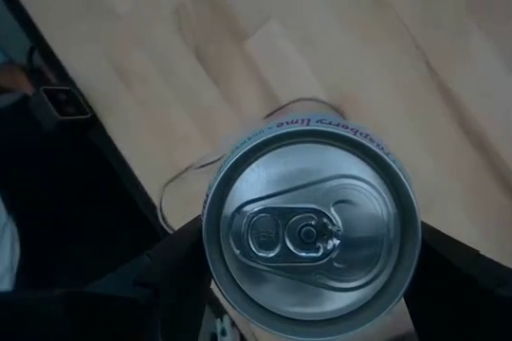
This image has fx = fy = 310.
- How far is the silver-white can at column 309, row 232 from the end of the gripper fingers? Reply in plain English.
- The separation between the fingertips and the silver-white can at column 309, row 232 measures 3.2 cm.
